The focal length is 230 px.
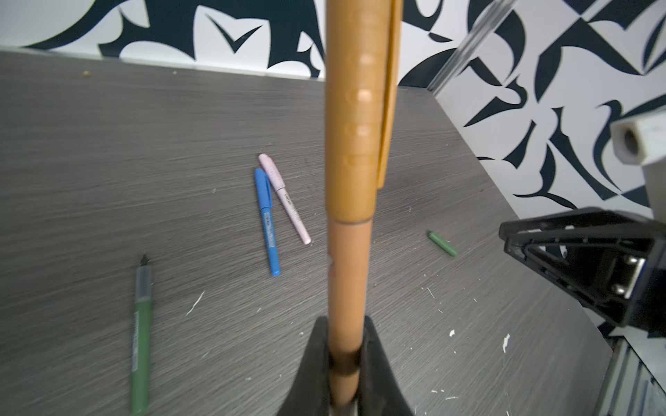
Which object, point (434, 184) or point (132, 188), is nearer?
point (132, 188)

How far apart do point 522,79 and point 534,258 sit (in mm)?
605

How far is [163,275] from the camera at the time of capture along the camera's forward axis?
0.766 feet

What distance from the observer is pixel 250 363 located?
230 mm

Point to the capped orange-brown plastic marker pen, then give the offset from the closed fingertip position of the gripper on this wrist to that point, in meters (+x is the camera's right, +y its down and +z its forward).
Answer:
(349, 252), offset (0.003, -0.038, -0.036)

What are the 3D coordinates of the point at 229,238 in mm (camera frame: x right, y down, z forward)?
(-130, 42, 276)

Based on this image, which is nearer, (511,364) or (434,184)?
(511,364)

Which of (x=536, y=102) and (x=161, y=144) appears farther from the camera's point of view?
(x=536, y=102)

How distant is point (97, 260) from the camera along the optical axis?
8.59 inches

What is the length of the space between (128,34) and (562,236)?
1.812 ft

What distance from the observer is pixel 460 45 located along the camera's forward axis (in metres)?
0.68

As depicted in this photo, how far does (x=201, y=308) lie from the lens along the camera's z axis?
234mm

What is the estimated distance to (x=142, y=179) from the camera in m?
0.27

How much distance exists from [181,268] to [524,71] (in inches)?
31.94

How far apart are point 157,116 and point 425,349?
467 millimetres

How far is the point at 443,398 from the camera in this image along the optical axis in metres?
0.29

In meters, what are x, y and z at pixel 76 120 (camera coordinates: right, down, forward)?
(-0.305, -0.086, 0.269)

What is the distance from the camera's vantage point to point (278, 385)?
0.23 metres
